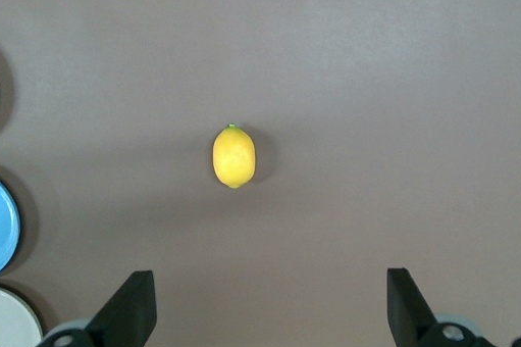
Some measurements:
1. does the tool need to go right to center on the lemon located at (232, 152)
no
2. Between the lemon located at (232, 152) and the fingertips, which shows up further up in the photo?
the lemon located at (232, 152)
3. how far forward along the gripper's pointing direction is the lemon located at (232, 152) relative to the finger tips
approx. 38.7 centimeters
